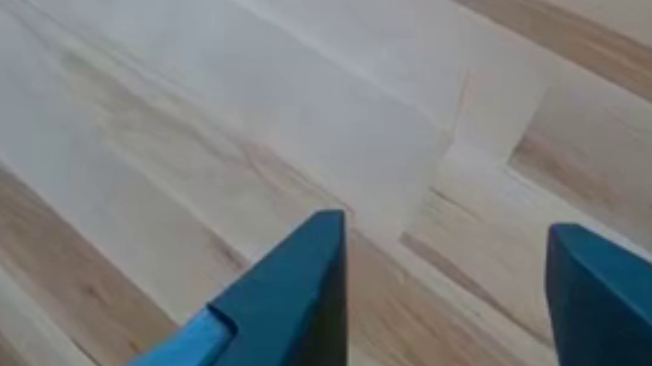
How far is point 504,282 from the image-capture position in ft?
0.913

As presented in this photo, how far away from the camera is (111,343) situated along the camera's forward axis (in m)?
0.376

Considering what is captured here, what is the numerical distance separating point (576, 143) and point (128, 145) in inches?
8.29

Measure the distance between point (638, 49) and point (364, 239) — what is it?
0.125 meters

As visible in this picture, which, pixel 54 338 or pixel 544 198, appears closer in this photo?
pixel 544 198

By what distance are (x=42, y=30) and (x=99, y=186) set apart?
9.4 cm

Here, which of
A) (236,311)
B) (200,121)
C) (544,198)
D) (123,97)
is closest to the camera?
(236,311)

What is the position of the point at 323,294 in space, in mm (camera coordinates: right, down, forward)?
(0, 11, 83)

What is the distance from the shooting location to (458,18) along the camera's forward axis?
0.291 m

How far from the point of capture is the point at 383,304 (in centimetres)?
30.4

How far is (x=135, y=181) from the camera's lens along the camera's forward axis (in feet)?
1.226

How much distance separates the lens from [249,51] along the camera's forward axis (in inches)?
13.49

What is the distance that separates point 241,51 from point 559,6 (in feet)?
0.464

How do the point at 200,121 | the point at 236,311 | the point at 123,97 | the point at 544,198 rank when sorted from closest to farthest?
the point at 236,311
the point at 544,198
the point at 200,121
the point at 123,97

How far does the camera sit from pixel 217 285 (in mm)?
345

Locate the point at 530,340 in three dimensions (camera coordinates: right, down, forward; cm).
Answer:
(7.2, 5.5, 27.3)

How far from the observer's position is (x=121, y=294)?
1.227 feet

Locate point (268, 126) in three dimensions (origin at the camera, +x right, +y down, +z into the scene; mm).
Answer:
(-24, -25, 335)

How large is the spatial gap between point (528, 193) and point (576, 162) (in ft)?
0.067

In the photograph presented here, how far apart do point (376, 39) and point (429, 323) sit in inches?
4.40

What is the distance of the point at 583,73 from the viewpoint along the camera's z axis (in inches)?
10.45

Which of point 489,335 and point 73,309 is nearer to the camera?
point 489,335
